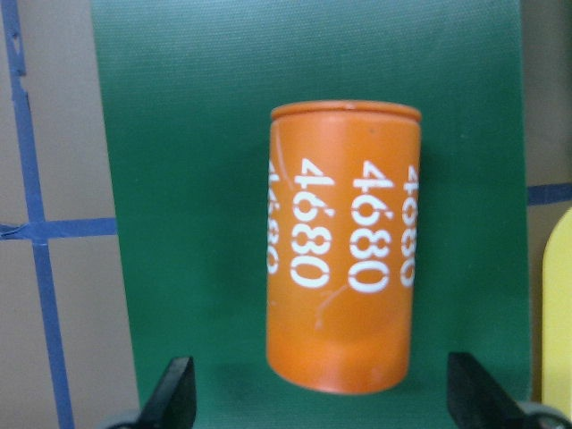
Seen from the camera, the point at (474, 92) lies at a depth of 14.1 centimeters.
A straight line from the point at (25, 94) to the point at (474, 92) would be 23.2 centimeters long.
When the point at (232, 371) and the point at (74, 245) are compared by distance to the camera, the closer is the point at (232, 371).
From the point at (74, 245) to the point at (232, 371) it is 13.5 centimeters.
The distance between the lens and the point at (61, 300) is 24.3 centimeters.
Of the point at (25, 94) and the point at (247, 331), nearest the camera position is the point at (247, 331).
